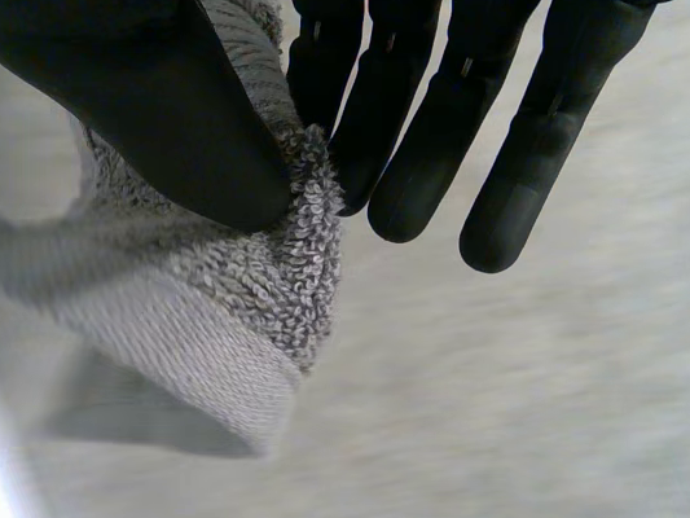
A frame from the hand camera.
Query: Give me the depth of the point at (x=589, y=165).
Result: 0.527 metres.
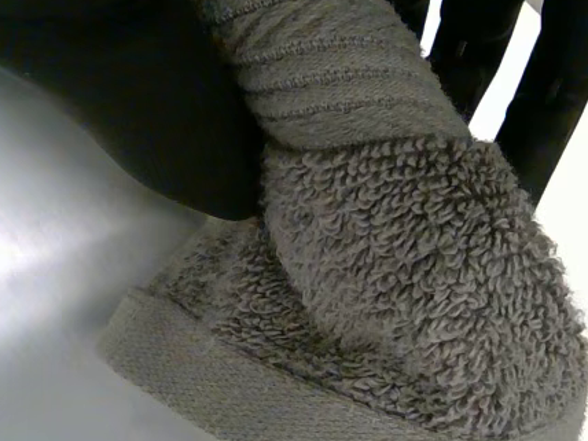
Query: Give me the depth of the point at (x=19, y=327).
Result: 0.136 metres.
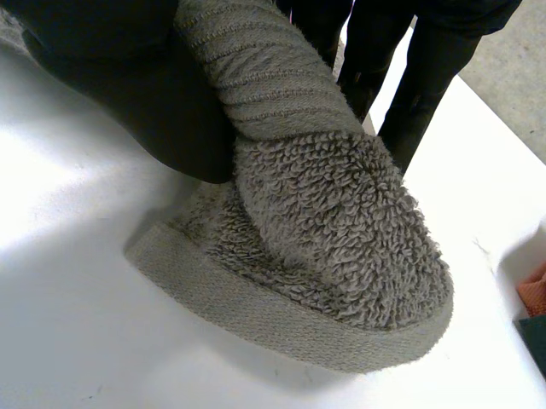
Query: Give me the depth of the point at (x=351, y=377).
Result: 0.142 metres.
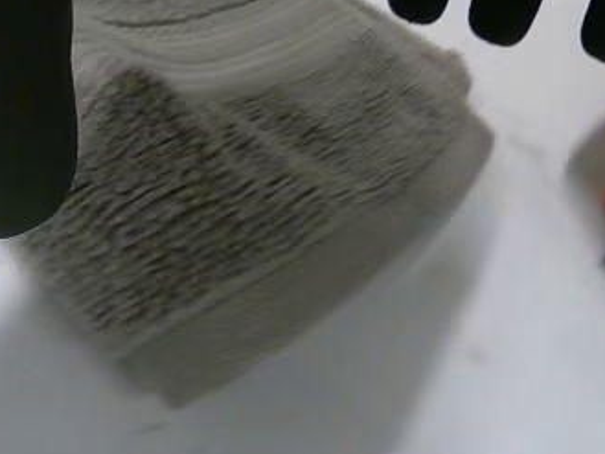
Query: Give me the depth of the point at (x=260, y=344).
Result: 0.182 metres.
